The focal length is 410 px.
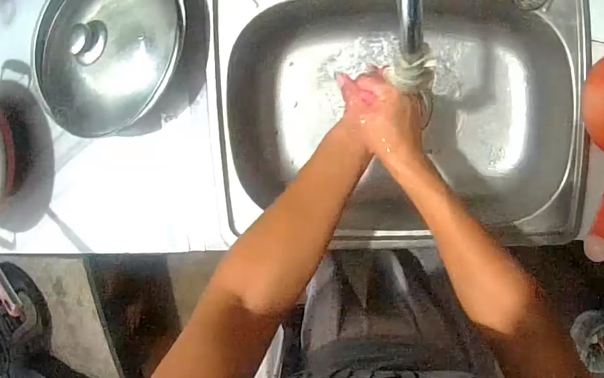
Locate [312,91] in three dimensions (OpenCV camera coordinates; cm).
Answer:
(1.7, -16.4, 68.1)

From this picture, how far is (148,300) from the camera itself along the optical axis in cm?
142.1

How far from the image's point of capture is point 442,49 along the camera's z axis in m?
0.627

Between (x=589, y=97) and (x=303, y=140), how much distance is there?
0.444 metres

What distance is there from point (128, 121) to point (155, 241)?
8.04 inches

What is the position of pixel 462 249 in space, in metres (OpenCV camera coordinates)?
(0.160, 0.059, 0.389)

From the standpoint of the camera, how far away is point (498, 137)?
0.636 meters

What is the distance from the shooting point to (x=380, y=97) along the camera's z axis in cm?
42.8

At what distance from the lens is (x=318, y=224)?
40.9cm

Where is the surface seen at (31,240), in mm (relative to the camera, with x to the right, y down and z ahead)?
(-518, 84, 659)

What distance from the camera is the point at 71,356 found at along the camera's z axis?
1.024m

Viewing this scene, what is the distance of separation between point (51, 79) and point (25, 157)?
0.189 m

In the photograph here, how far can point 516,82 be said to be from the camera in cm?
59.8

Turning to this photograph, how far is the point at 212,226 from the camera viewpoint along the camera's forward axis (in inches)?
23.16

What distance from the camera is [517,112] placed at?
0.608m
